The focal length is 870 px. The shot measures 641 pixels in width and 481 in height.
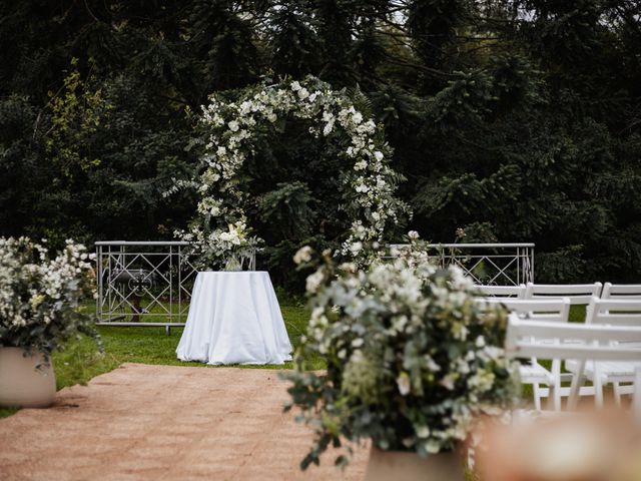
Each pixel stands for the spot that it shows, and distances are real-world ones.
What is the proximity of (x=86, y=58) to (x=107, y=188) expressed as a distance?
271cm

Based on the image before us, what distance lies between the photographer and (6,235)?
18.1 meters

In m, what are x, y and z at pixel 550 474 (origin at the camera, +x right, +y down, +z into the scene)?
(0.54, 0.55, 2.04)

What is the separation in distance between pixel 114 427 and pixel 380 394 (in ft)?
10.2

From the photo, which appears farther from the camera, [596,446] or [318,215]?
[318,215]

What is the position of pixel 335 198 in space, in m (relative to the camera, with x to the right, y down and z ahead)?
(0.19, -0.54, 11.39)

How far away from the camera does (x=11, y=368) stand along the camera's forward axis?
19.5 ft

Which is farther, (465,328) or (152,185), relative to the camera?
(152,185)

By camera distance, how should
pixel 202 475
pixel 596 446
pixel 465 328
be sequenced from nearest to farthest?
pixel 596 446 < pixel 465 328 < pixel 202 475

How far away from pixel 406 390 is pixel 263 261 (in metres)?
13.4

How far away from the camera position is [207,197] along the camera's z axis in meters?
10.3

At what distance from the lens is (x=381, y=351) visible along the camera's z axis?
113 inches

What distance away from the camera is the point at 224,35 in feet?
48.7

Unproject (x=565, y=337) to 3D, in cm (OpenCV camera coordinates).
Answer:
(82, 32, 294)

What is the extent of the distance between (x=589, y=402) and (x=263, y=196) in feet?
20.1

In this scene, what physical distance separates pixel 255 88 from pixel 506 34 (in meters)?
9.86

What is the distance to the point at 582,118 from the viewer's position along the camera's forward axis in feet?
60.8

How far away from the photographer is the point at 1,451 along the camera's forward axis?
484 centimetres

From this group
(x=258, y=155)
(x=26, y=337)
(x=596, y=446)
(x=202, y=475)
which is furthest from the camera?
(x=258, y=155)

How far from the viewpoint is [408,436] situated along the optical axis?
2990 millimetres

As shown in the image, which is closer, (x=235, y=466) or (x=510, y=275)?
(x=235, y=466)

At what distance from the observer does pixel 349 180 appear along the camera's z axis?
10.4 metres

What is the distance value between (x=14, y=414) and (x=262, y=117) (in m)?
5.55
